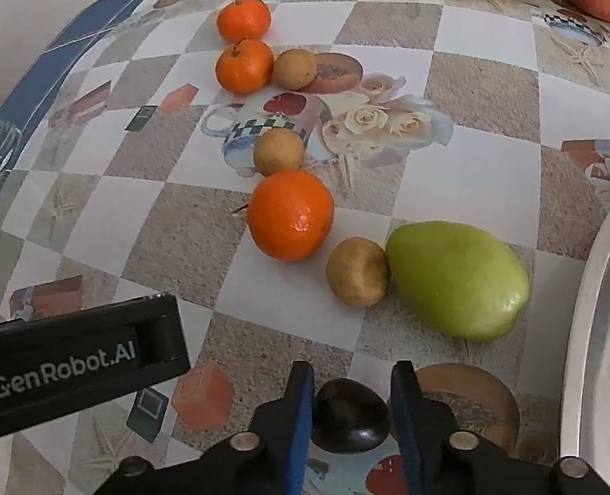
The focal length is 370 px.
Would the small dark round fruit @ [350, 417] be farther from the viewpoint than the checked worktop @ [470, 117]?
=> Nope.
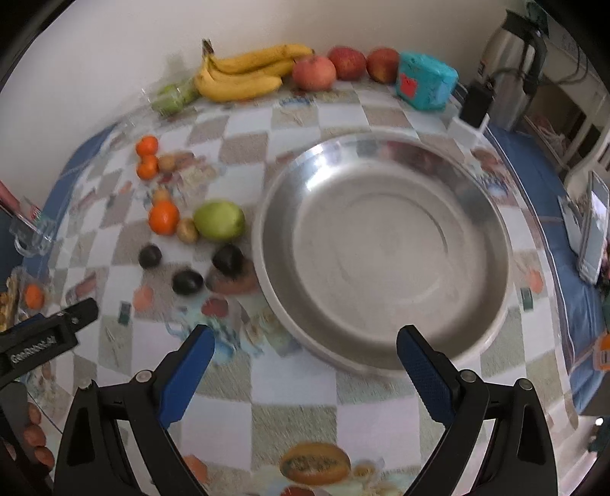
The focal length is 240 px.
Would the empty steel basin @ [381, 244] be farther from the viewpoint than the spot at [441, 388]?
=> Yep.
